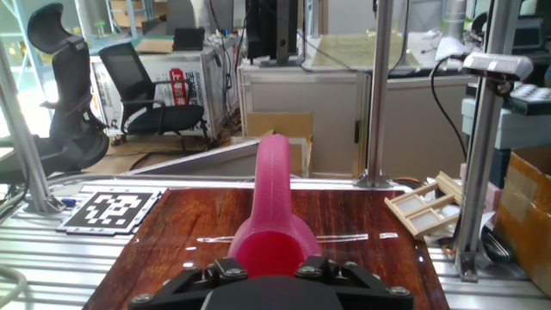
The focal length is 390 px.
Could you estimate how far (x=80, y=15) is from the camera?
4.091m

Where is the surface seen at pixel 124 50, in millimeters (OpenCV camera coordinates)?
(-1192, -783, 3030)

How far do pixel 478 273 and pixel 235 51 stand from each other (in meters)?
3.826

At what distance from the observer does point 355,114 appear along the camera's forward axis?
2336 mm

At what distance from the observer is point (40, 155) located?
208.4 centimetres

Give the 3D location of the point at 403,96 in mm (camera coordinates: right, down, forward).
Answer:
(669, -296, 2084)

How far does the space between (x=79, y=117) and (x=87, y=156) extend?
23.5cm

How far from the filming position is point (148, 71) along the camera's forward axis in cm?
344.3

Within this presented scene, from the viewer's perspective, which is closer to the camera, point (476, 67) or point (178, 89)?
point (476, 67)

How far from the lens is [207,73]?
3.468 m

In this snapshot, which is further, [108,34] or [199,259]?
[108,34]

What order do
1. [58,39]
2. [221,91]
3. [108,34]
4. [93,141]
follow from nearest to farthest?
[58,39] < [93,141] < [221,91] < [108,34]

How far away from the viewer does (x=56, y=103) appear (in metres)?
2.120

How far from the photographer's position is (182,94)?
136.69 inches

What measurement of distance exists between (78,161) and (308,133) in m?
1.302

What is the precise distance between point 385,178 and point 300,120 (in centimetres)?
141.5

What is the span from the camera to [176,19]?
395.4 centimetres
